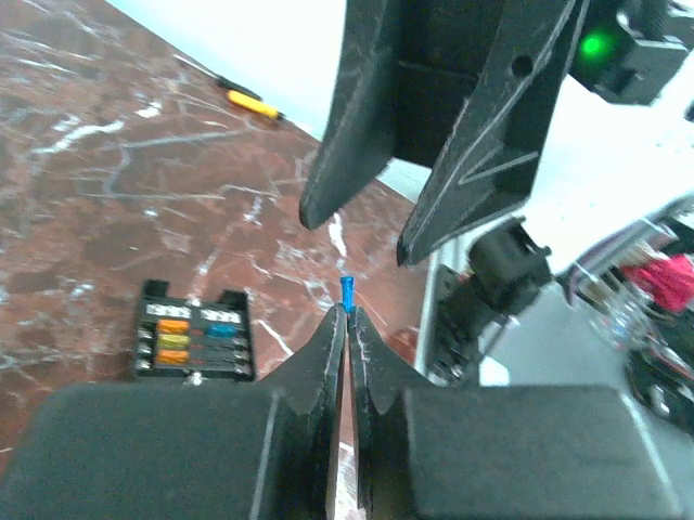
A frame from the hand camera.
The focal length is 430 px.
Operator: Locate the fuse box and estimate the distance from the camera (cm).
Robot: [193, 334], 32 centimetres
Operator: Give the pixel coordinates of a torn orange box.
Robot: No torn orange box in this image.
